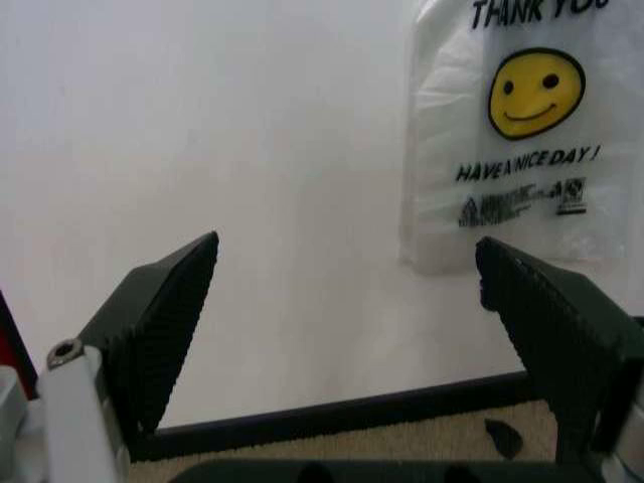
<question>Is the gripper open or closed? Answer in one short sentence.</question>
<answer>The gripper is open.</answer>
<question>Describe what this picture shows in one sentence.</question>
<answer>Two dark gripper fingers are over a white surface with a dark edge, where a translucent plastic bag printed with a yellow smiley face lies.</answer>
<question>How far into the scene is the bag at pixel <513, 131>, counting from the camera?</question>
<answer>441 mm.</answer>
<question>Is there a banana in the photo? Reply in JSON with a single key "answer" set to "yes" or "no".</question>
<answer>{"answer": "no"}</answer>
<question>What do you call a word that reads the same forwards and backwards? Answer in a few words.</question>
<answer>A palindrome</answer>
